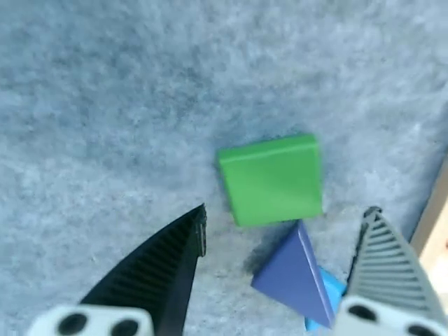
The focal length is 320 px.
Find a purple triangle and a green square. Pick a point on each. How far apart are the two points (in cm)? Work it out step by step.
Purple triangle: at (290, 278), depth ≈ 14.8 cm
Green square: at (271, 176), depth ≈ 11.4 cm
Gap across the image ≈ 5.0 cm
Depth gap = 14.8 − 11.4 = 3.4 cm
Straight-line distance = √(gap across the image² + depth gap²) = √(5.0² + 3.4²) = 6.0 cm
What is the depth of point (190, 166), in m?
0.123
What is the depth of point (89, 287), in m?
0.167
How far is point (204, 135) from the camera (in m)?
0.115
